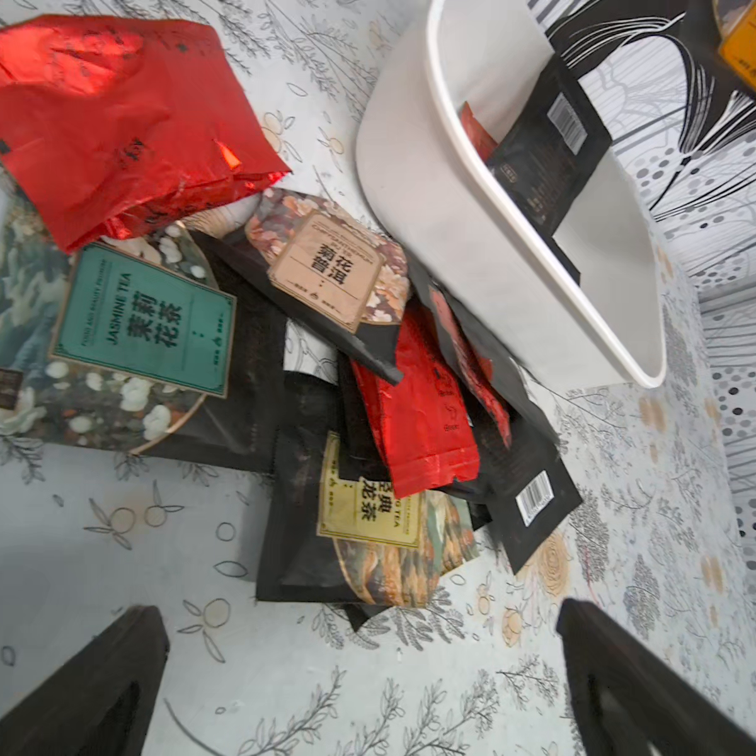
<question>In the gripper's frame of reference, is the red sachet @ (108,103) up or down from the jaws' axis, and how much (millimeters)? No need to be exact.</question>
<answer>About 100 millimeters up.</answer>
<question>Compute the distance along the gripper's forward axis from the finger tips to the red sachet @ (108,103). I need it in millimeters. No need to be exact.</question>
<answer>About 84 millimeters, forward only.</answer>
<question>Estimate the left/right move needed to align the gripper with the red sachet @ (108,103). I need it in millimeters. No need to be exact.</question>
<answer>Around 72 millimeters left.</answer>
